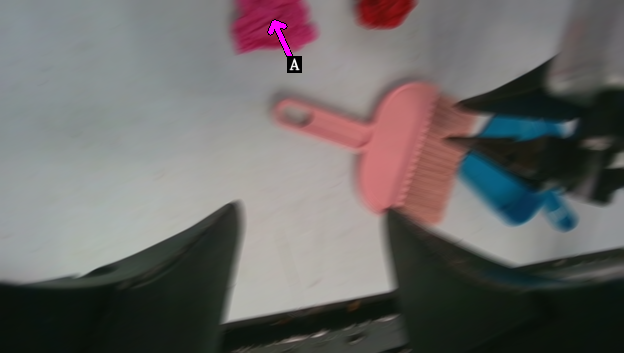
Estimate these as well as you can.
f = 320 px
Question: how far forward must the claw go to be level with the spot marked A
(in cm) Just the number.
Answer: 12.5

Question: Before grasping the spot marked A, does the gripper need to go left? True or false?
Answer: true

